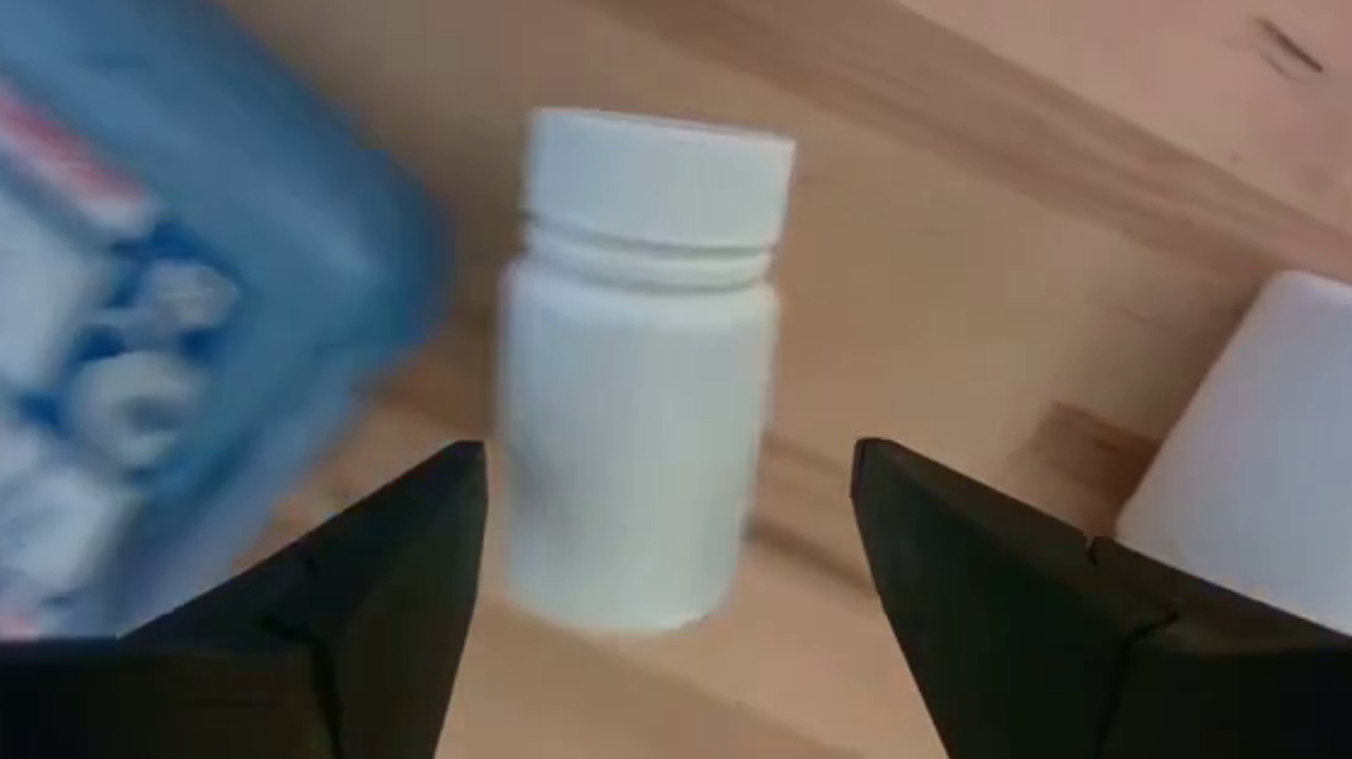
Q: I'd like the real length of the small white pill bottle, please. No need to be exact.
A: 0.07 meters
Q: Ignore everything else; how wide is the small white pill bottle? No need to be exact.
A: 0.04 meters
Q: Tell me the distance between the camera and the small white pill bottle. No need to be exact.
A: 0.10 meters
